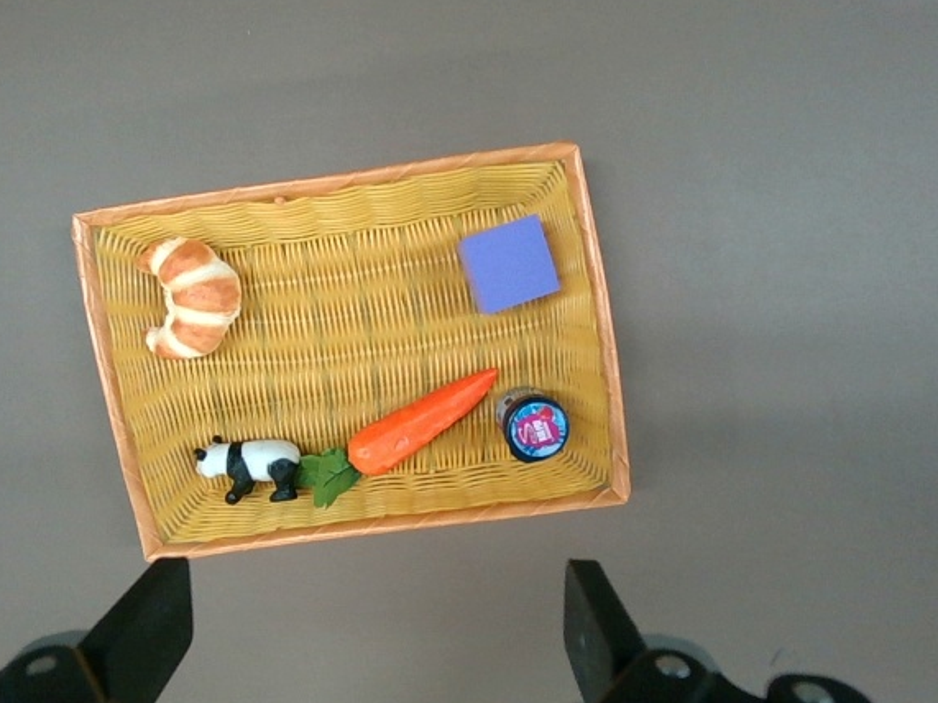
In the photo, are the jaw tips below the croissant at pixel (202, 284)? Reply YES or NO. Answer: YES.
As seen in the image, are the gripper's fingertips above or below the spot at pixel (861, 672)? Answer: Above.
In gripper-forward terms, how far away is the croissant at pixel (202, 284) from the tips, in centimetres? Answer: 34.3 cm.
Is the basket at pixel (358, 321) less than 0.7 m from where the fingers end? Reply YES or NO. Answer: YES.
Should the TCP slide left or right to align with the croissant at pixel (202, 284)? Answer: Left.
